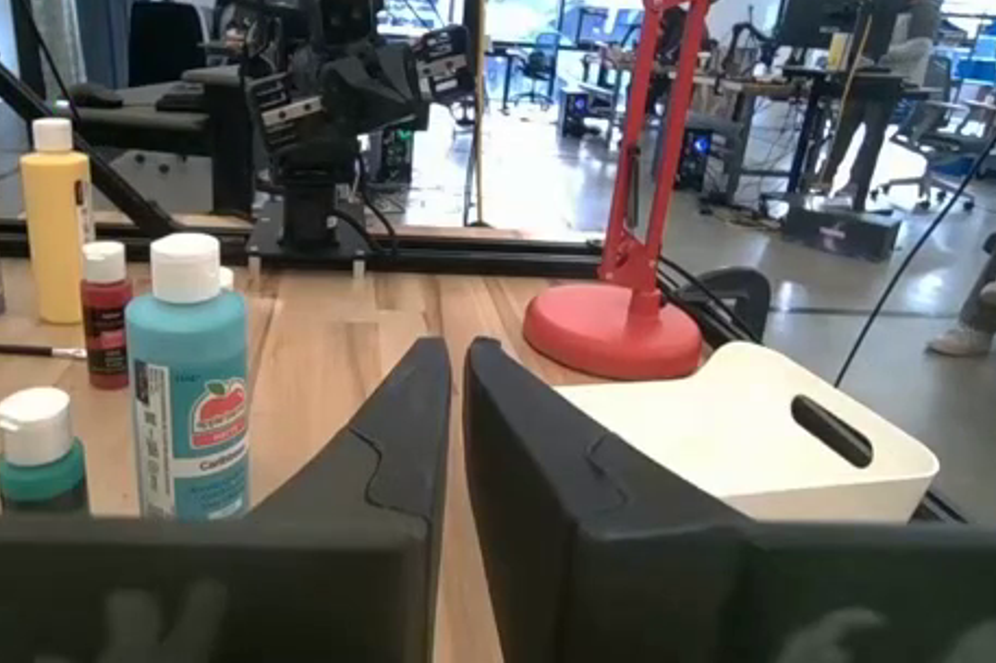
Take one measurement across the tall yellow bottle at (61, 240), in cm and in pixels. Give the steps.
Physical span ≈ 16.6 cm
Edges: (49, 118), (70, 324)
Span in pixels = √((70 − 49)² + (324 − 118)²) = 207 px
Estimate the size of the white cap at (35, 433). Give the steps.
Physical span ≈ 3.1 cm
Edges: (31, 388), (39, 462)
Span in pixels = √((39 − 31)² + (462 − 388)²) = 74 px
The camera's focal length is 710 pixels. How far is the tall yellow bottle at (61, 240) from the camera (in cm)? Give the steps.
Depth = focal length × physical span / span in pixels = 710 × 16.6 / 207 = 56.9 cm
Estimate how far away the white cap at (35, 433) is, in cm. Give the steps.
Depth = focal length × physical span / span in pixels = 710 × 3.1 / 74 = 29.7 cm
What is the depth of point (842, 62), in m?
3.919
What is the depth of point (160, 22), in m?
2.813
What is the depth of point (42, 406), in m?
0.289
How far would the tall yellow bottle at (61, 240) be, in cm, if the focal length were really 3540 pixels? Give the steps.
Depth = focal length × physical span / span in pixels = 3540 × 16.6 / 207 = 283.9 cm
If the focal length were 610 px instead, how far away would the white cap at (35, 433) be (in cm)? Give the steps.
Depth = focal length × physical span / span in pixels = 610 × 3.1 / 74 = 25.6 cm
